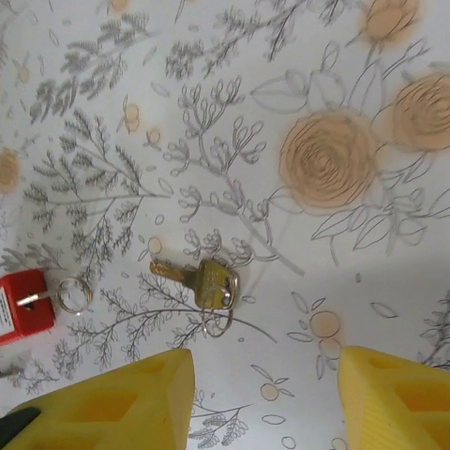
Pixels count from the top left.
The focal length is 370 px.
Which direction, left or right, must x grow across the image so that the key seen at (x=214, y=283) gets a smaller x than the red padlock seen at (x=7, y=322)?
Answer: left
Which side of the key seen at (x=214, y=283), left or right as the camera sees it, would you poke so that it slides farther from the red padlock?
Answer: left
